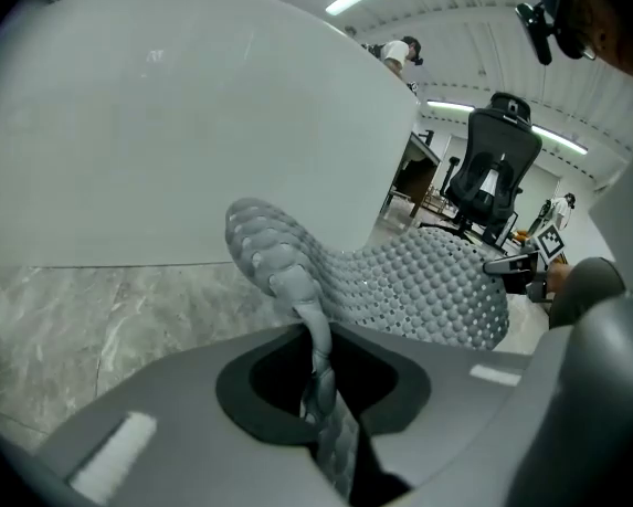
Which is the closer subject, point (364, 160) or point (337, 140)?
point (337, 140)

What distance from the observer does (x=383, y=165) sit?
47.2 centimetres

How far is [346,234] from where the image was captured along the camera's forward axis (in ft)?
1.83

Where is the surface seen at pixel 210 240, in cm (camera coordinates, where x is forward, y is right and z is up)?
(35.0, -24.6, 2.8)

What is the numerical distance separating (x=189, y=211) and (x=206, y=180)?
0.07 m

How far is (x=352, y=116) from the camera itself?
1.089 ft

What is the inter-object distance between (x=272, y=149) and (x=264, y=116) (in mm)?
69

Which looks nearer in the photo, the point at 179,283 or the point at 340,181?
the point at 179,283

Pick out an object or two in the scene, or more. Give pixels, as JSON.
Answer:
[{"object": "mat", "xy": [410, 283]}]

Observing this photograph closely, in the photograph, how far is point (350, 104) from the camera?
310 millimetres

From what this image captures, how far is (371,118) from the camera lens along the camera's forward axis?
35.5cm

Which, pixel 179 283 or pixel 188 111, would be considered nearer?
pixel 188 111

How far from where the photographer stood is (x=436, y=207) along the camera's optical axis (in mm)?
4449

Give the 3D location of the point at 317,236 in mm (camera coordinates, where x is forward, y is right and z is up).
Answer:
(501, 3, 50)

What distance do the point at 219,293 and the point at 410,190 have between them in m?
2.24

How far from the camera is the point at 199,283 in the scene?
32.0 cm

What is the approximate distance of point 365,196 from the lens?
0.51 m

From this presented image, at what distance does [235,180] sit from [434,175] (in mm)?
2157
